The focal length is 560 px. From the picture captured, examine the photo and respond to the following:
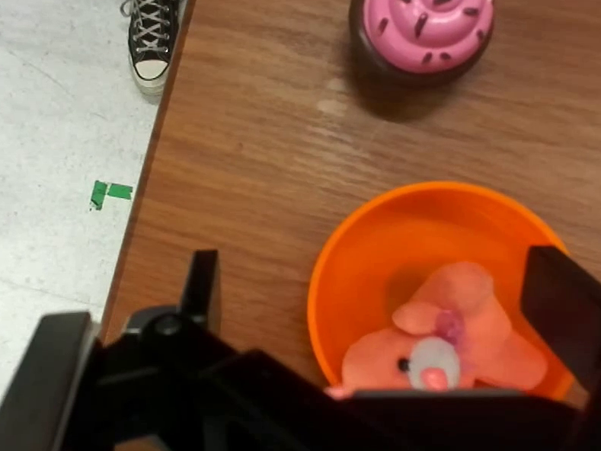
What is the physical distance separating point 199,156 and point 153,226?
3.4 centimetres

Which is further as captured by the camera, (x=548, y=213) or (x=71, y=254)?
(x=71, y=254)

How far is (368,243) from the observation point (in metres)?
0.21

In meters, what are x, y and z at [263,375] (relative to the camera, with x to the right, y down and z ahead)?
(-0.006, 0.025, 0.092)

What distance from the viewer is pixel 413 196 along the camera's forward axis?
199 millimetres

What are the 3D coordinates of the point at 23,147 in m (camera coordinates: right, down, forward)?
(-0.508, -0.143, 0.995)

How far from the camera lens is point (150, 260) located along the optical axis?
8.77 inches

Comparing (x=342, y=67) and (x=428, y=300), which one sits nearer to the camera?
(x=428, y=300)

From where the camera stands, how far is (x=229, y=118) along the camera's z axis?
0.23m

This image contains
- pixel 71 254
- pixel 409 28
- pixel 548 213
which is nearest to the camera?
pixel 409 28

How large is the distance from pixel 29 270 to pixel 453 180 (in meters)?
0.94

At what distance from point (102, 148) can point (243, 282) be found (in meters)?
0.86

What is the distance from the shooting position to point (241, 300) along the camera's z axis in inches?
8.73

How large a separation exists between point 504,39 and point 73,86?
940 mm

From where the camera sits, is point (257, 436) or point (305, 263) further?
point (305, 263)

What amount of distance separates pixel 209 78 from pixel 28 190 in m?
0.89

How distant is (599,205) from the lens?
22.1 centimetres

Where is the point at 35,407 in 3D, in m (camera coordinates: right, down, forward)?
(-0.043, 0.029, 0.089)

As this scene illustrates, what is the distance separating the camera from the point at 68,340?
4.13 inches

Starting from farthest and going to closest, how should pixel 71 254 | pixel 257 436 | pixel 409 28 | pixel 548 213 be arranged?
pixel 71 254 → pixel 548 213 → pixel 409 28 → pixel 257 436

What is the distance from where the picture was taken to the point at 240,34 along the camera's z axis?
0.23m

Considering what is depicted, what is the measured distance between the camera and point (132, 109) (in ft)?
3.28

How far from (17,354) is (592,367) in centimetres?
103.0
